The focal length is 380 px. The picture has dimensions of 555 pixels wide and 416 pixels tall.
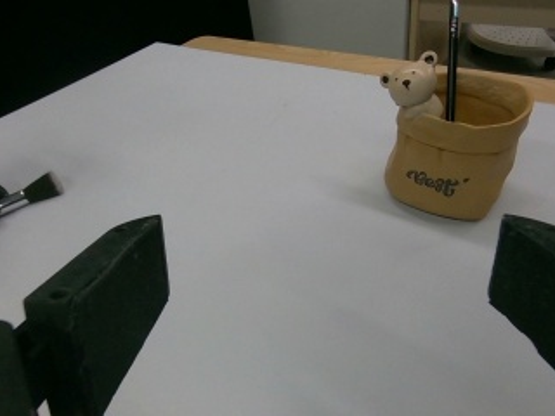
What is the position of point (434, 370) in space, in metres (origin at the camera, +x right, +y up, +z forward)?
(0.080, -0.082, 0.187)

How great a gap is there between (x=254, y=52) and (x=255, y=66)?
0.345ft

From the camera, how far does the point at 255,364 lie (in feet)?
0.676

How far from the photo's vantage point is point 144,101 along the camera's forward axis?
0.487 meters

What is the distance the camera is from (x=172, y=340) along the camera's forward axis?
226 mm

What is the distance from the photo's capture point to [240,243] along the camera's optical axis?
0.275 meters

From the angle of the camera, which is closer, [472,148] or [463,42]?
[472,148]

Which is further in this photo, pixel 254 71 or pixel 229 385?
pixel 254 71

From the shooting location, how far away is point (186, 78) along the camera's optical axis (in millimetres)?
524

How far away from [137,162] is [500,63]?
1.829 meters

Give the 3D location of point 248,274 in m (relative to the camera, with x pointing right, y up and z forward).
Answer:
(-0.019, -0.045, 0.253)

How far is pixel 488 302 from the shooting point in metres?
0.208

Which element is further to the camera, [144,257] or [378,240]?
[378,240]

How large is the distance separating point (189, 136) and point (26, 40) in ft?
3.388

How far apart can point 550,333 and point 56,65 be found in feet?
4.680

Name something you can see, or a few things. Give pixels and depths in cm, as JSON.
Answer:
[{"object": "tan pot", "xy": [457, 151], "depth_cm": 21.8}]

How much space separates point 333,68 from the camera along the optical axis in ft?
1.682

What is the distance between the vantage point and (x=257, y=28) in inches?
69.47
